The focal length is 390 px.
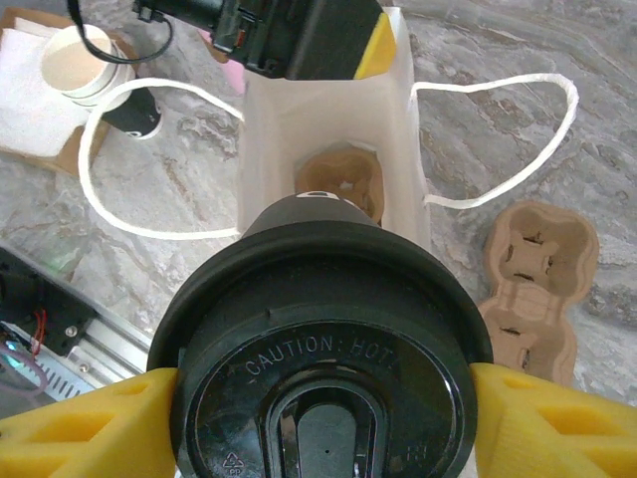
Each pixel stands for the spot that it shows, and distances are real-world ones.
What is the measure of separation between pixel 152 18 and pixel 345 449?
240 mm

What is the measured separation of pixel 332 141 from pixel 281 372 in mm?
414

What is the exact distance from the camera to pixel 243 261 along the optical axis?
8.5cm

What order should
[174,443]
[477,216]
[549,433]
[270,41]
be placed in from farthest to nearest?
[477,216]
[270,41]
[174,443]
[549,433]

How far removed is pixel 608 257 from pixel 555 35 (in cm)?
30.9

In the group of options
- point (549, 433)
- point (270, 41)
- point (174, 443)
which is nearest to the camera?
point (549, 433)

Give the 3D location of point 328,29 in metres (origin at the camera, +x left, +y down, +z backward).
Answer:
(-0.004, -0.102, -0.188)

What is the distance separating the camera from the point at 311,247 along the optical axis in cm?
8.5

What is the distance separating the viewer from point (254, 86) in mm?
324

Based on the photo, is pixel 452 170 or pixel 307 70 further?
pixel 452 170

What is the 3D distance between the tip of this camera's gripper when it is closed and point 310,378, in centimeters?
1.8

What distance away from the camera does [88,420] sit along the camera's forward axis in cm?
7.1

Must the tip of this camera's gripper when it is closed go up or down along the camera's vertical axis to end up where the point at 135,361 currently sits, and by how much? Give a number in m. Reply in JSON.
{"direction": "down", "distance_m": 0.123}

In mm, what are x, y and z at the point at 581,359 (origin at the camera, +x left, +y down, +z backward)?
(-296, 136, -435)

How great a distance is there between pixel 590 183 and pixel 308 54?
44.5 centimetres

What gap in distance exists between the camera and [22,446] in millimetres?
60

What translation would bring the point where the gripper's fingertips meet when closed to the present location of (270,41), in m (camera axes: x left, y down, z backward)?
(0.026, -0.135, -0.101)

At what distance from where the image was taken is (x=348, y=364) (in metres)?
0.079

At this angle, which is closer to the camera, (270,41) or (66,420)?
(66,420)

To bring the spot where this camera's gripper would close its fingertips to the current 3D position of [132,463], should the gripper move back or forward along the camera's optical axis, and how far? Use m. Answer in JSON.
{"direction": "back", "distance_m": 0.024}

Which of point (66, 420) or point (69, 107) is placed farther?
point (69, 107)

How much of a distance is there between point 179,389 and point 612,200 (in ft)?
1.815

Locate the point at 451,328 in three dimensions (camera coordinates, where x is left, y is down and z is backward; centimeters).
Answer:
(-3.3, 2.2, -9.7)

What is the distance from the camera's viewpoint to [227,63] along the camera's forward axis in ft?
1.626

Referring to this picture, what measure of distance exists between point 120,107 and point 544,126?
0.540 meters

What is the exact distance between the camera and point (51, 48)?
0.444 metres

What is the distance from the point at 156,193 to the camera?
0.547m
